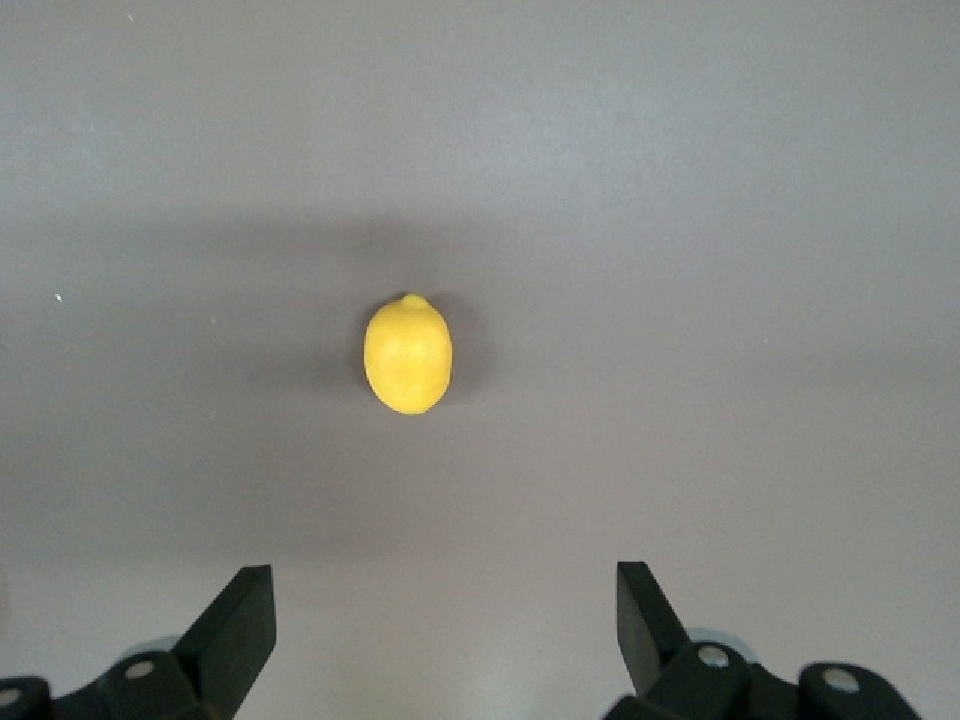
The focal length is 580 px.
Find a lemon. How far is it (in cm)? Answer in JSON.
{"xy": [408, 348], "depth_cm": 41.8}
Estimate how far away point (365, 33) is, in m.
0.401
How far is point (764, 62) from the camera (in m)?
0.412
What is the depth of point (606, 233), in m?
0.445
